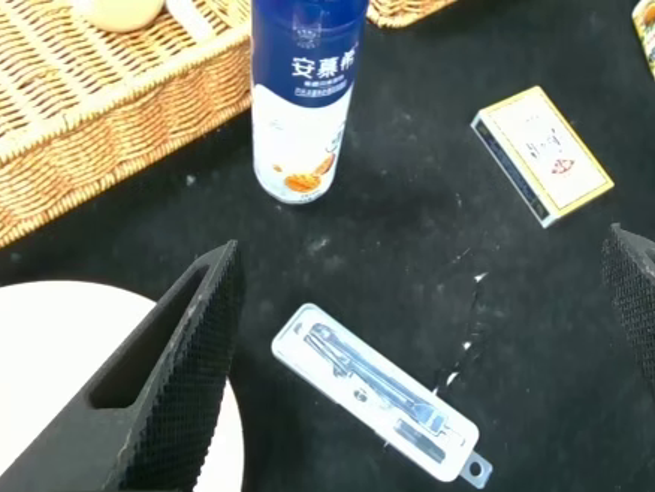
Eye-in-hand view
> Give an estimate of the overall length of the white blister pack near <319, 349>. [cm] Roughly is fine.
14 centimeters
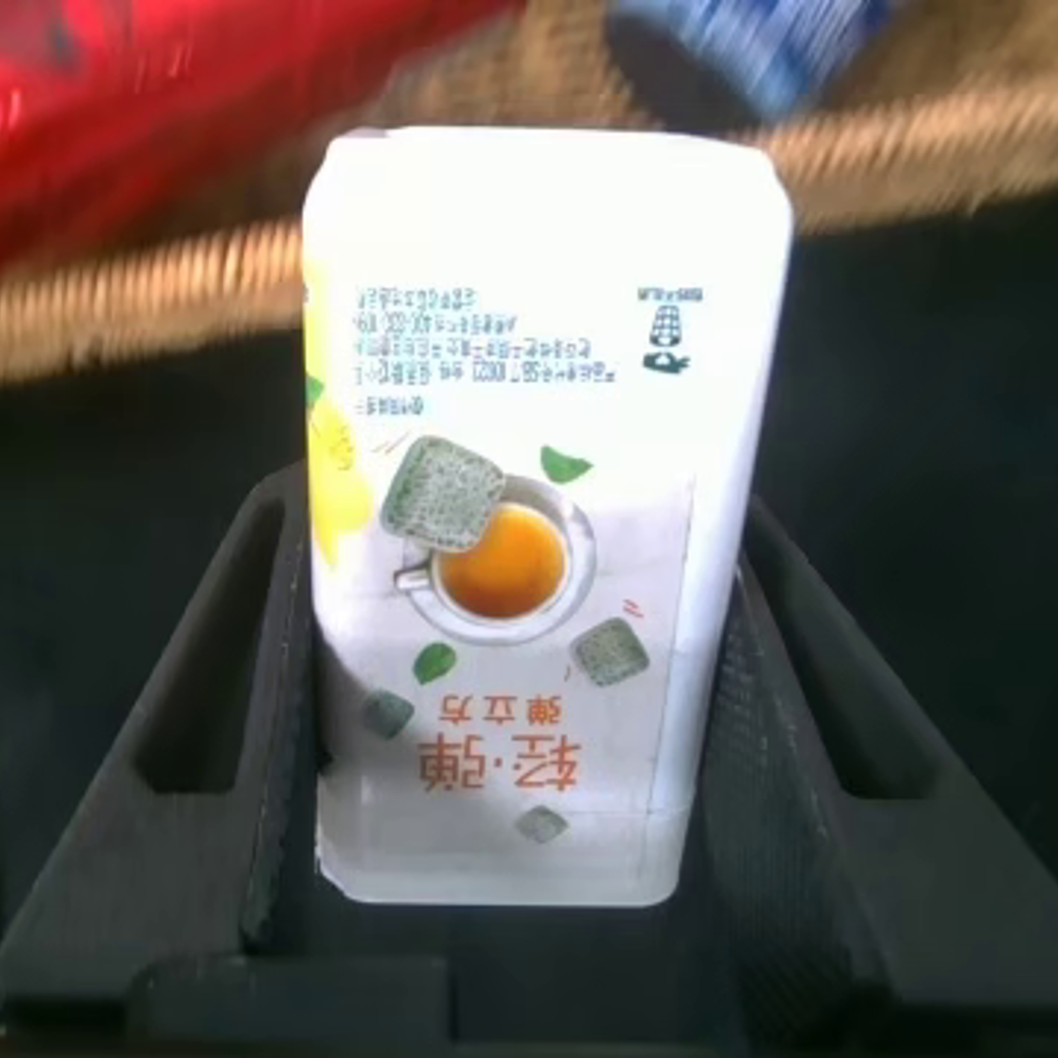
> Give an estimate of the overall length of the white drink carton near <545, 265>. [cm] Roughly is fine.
9 centimeters
